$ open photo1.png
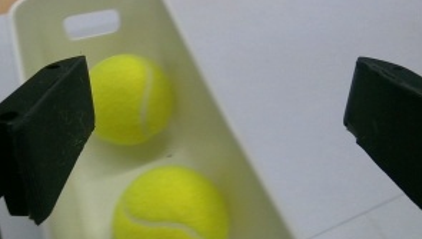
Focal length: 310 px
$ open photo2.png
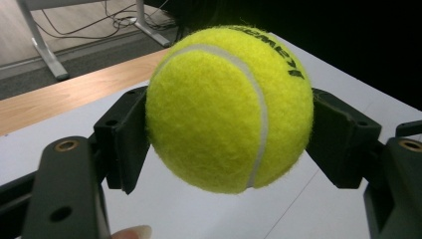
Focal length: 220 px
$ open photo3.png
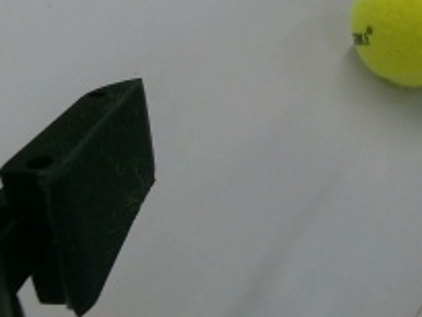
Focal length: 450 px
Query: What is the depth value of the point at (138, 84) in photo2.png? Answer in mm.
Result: Depth: 377 mm.
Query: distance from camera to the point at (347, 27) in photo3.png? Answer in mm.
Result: Approximately 253 mm.
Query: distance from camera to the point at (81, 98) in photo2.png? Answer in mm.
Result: Depth: 368 mm.
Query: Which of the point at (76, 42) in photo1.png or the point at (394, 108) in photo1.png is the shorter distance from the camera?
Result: The point at (394, 108) in photo1.png is closer to the camera.
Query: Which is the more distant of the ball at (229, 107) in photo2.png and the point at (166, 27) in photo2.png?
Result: The point at (166, 27) in photo2.png, by depth.
